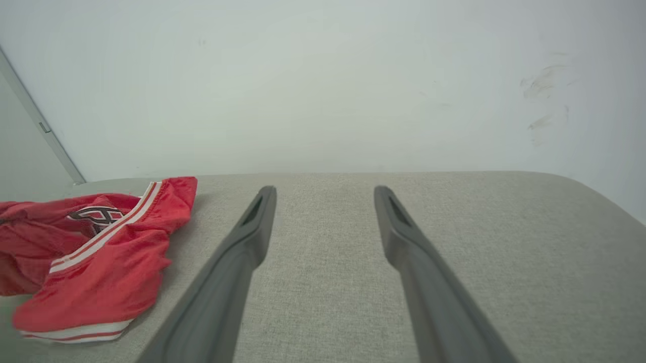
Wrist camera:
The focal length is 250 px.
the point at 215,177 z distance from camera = 51.5 centimeters
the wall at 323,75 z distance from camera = 55.8 centimeters
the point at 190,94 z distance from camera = 62.9 centimeters
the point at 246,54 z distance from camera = 56.1 centimeters
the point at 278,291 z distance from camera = 24.6 centimeters
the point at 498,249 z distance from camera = 26.8 centimeters
